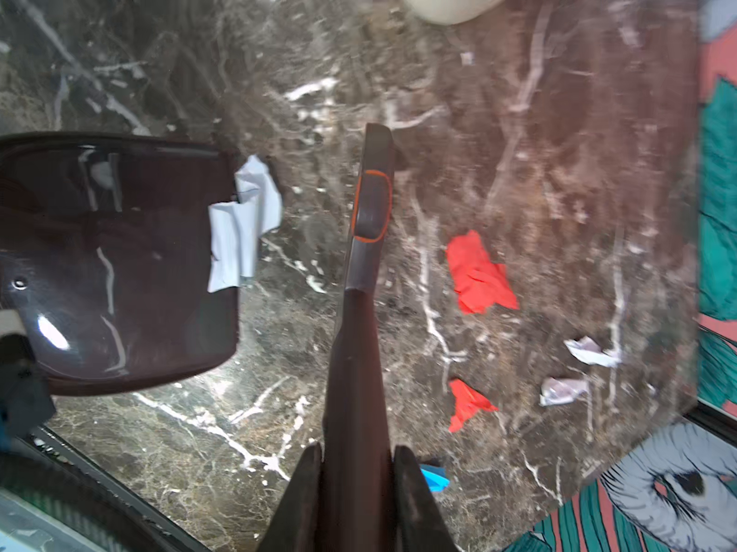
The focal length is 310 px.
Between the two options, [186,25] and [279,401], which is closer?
[186,25]

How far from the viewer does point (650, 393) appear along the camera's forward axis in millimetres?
511

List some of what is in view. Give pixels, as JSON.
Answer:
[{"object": "brush", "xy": [371, 205]}]

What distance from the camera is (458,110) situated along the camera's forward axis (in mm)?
281

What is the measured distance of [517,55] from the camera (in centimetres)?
28.4

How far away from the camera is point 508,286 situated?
0.339 metres

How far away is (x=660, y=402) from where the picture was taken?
20.79 inches

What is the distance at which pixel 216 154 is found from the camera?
22.6cm

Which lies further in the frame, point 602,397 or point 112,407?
point 602,397

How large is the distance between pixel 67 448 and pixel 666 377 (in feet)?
2.550

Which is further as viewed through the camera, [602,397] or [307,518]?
[602,397]

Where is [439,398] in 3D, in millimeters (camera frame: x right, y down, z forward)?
(83, 138, 371)

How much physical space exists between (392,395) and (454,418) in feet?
0.318

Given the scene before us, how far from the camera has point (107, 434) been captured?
0.848 feet

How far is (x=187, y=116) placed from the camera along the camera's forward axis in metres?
0.218

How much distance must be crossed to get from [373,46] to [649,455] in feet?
2.597

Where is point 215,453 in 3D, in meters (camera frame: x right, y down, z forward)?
(-0.153, 0.167, 0.298)

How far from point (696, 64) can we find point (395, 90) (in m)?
0.339
